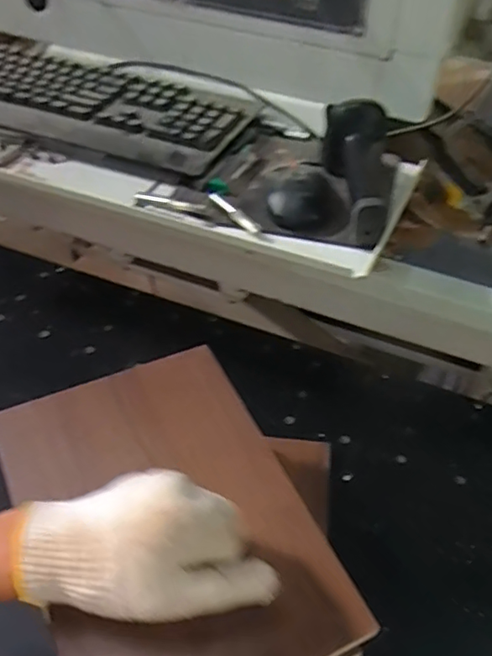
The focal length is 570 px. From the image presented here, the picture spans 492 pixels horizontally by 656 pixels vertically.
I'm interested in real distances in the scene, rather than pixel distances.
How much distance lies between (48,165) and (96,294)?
0.687 feet

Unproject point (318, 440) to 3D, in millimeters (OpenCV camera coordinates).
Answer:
(88, 139, 668)

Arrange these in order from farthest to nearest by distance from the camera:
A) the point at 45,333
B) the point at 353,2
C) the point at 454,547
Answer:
the point at 45,333 → the point at 353,2 → the point at 454,547

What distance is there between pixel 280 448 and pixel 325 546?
226 millimetres

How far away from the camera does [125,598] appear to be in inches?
12.22

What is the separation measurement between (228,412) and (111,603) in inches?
8.45

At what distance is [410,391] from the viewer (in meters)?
0.734

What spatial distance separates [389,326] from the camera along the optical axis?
1196 millimetres

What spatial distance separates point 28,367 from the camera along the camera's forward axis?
2.488ft

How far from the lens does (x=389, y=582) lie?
546mm

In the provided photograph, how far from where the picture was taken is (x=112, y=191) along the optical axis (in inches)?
25.05

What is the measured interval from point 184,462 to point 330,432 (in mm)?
259

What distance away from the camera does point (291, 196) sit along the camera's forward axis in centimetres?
57.0

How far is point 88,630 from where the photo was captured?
0.364 meters

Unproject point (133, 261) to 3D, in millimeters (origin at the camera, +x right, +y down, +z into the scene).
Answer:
(-241, -131, 1297)

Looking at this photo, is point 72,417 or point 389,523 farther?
point 389,523

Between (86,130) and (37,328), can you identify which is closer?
(86,130)

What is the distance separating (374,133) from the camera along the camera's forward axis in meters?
0.607

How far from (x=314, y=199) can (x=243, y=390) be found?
264 millimetres

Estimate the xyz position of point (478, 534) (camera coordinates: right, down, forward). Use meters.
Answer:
(0.255, 0.226, 0.579)

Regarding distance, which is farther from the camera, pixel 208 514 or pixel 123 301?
pixel 123 301

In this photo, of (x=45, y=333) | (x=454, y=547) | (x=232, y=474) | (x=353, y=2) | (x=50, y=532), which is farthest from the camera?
(x=45, y=333)

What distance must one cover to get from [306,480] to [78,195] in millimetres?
389
